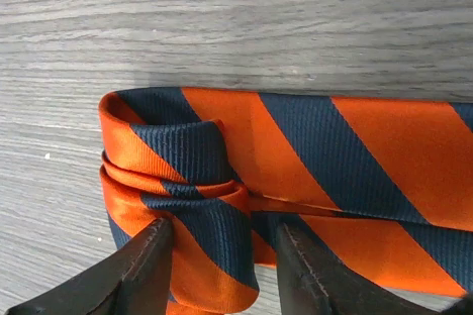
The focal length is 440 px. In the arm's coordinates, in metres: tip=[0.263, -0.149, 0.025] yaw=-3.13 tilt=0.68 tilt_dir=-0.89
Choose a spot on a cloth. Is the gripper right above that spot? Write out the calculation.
Cloth: at (461, 197)
Where the gripper would land: (223, 232)
Error right in the picture ≈ 0.069 m
Error up in the picture ≈ 0.025 m
Picture right, in the arm's axes = (cos(yaw), sin(yaw)) = (cos(-3.13), sin(-3.13)) = (-1.000, -0.012)
Picture up, in the arm's axes = (-sin(yaw), cos(yaw)) = (0.012, -1.000)
Move = error right · picture right + error up · picture up = 0.069 · (-1.000, -0.012) + 0.025 · (0.012, -1.000) = (-0.069, -0.026) m
Goal = tip + move = (0.263, -0.149) + (-0.069, -0.026) = (0.194, -0.175) m
Distance to move = √((-0.069)² + (-0.026)²) = 0.074 m
Lined up (within 0.02 m)? 0.074 ≥ 0.02, so no
